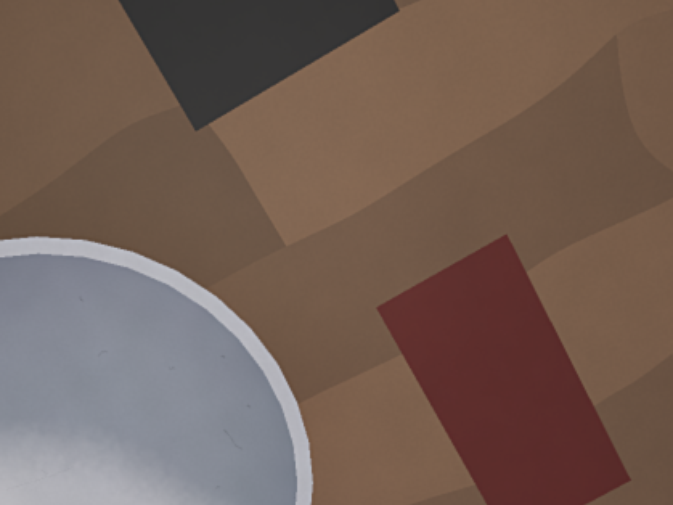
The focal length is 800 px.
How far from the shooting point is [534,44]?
172 millimetres

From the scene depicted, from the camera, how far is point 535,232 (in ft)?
0.58

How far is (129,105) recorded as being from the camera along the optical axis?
0.549ft

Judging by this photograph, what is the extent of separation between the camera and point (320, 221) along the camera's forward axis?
17.4 cm

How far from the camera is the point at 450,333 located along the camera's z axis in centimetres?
18.0

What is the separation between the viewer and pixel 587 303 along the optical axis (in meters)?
0.18

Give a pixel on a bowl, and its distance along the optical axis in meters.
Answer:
(45,459), 0.173 meters

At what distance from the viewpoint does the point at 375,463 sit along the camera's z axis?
18.4 cm

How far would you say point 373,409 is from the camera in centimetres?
18.2
